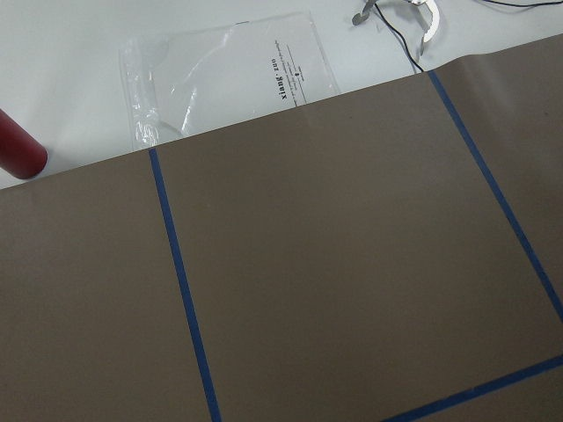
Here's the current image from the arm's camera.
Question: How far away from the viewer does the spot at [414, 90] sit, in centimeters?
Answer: 56.6 centimeters

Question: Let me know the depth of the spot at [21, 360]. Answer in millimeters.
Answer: 448 millimeters

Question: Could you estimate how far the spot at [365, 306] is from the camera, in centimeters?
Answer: 46.5 centimeters

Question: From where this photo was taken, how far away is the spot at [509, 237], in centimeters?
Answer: 49.1 centimeters

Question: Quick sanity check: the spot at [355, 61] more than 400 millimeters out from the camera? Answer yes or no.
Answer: yes

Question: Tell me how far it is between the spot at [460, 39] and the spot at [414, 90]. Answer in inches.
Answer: 10.0 inches

